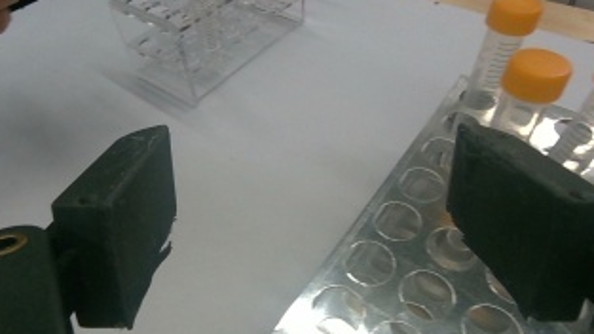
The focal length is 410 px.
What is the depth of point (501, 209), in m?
0.09
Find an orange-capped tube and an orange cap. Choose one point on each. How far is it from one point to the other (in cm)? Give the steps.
Orange-capped tube: pixel (538, 73), depth ≈ 14.2 cm
Orange cap: pixel (515, 8), depth ≈ 17.4 cm
Offset across the image ≈ 3.6 cm
Depth offset = 17.4 − 14.2 = 3.2 cm
Straight-line distance = √(offset across the image² + depth offset²) = √(3.6² + 3.2²) = 4.8 cm
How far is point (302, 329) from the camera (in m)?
0.14
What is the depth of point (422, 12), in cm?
41.8
